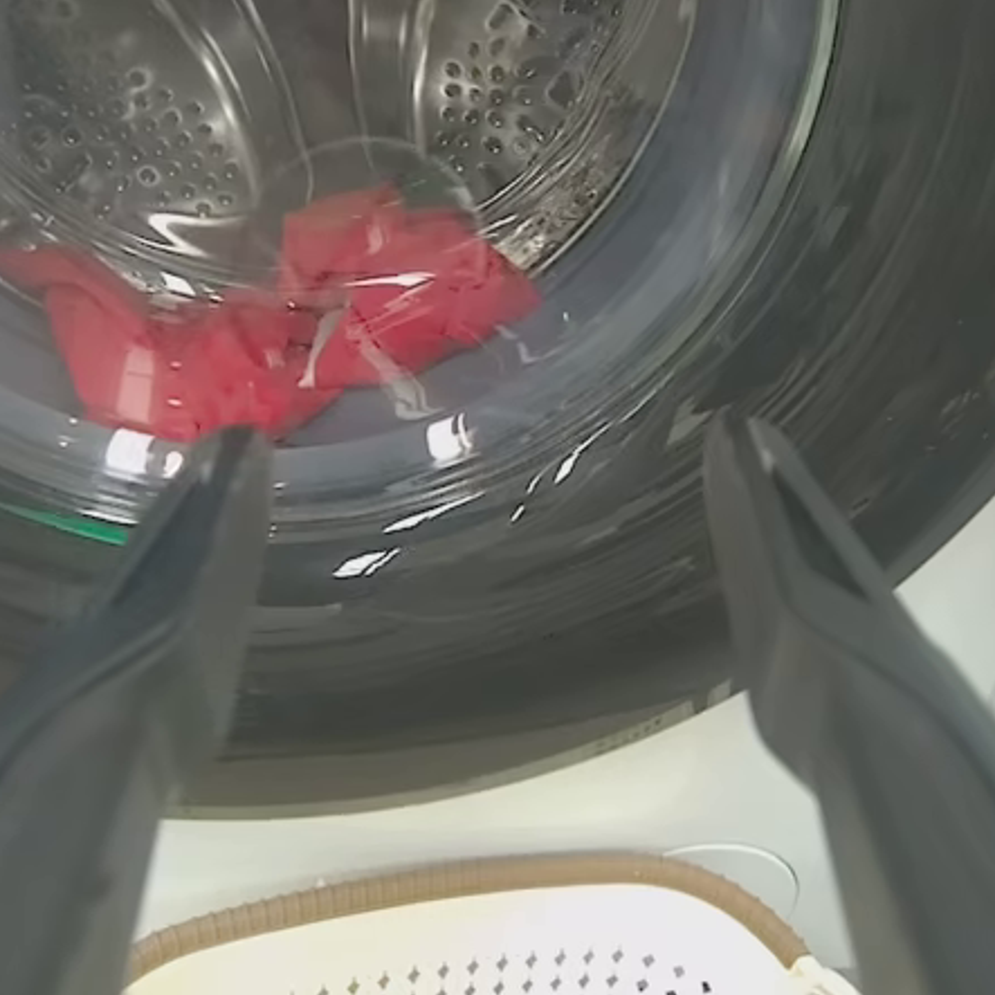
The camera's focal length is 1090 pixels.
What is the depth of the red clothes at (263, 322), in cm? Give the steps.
Real span ≈ 16.0 cm
Endpoints: (61, 356), (528, 279)
Span in pixels = √((528 - 61)² + (356 - 279)²) = 473 px
Depth = focal length · real span / span in pixels = 1090 · 16.0 / 473 = 36.9 cm
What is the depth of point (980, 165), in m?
0.283
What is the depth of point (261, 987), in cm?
42.0
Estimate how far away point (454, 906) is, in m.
0.434
